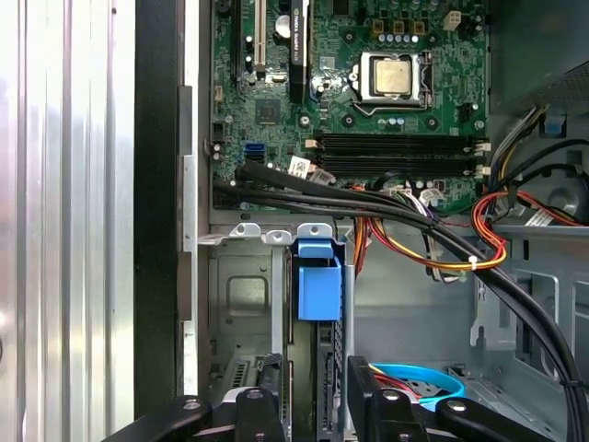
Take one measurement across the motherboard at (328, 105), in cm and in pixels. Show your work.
Physical size ≈ 24.3 cm
Endpoints: (213, 105), (485, 105)
Size in the image = 485 − 213 = 272 px
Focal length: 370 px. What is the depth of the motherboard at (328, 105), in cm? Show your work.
Depth = focal length × physical size / size in the image = 370 × 24.3 / 272 = 33.1 cm
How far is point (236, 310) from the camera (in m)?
0.329
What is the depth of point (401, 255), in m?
0.339
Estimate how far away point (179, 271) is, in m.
0.165
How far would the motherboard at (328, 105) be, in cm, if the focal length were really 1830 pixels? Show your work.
Depth = focal length × physical size / size in the image = 1830 × 24.3 / 272 = 163.5 cm
